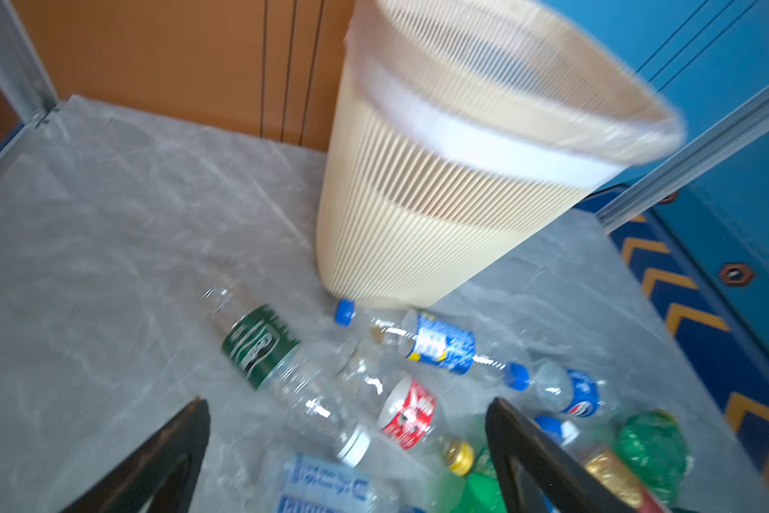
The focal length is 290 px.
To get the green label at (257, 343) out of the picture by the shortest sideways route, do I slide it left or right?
left

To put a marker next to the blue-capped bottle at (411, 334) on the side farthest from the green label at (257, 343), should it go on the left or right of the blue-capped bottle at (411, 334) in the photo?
right

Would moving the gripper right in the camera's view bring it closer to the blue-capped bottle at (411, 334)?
yes

